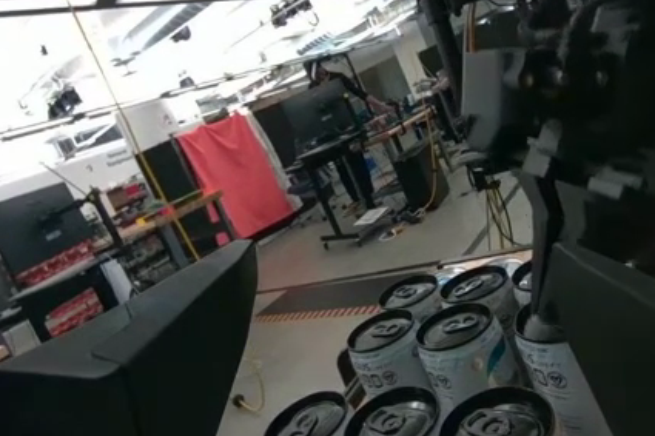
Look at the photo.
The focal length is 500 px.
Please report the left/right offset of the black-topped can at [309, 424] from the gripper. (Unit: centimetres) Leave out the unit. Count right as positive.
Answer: -4.0
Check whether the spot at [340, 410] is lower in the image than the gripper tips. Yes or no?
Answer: yes
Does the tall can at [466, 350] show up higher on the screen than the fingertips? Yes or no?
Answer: no
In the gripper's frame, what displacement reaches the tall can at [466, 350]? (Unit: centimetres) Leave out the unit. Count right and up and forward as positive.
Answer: (5.5, -14.9, 15.4)
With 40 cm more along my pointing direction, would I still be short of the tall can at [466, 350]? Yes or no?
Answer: no
